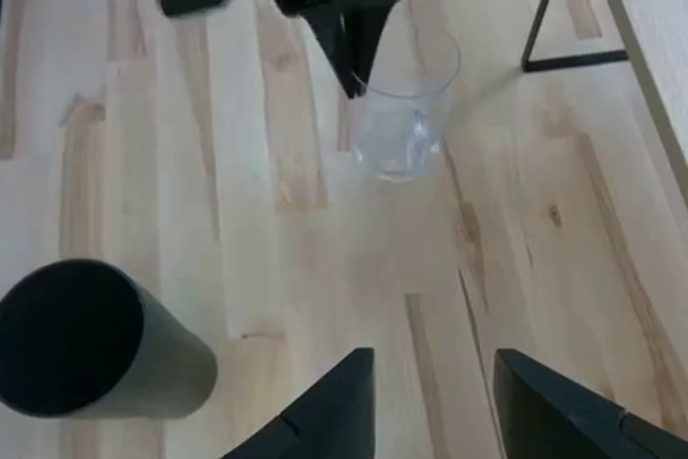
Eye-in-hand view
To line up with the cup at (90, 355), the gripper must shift left.
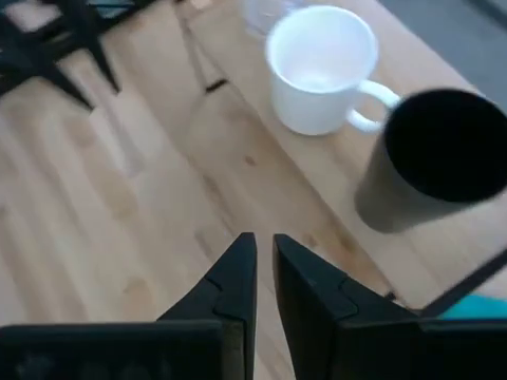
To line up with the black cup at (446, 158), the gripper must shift right.
